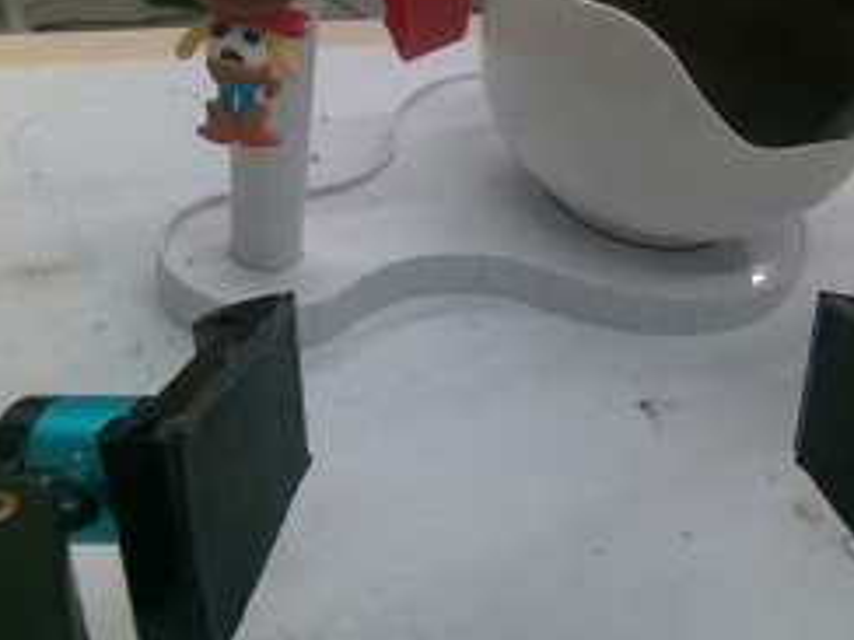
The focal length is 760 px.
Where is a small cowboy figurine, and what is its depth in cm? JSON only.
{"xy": [246, 43], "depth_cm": 14.2}
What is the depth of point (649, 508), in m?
0.196
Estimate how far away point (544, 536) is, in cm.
18.2
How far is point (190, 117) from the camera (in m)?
0.291
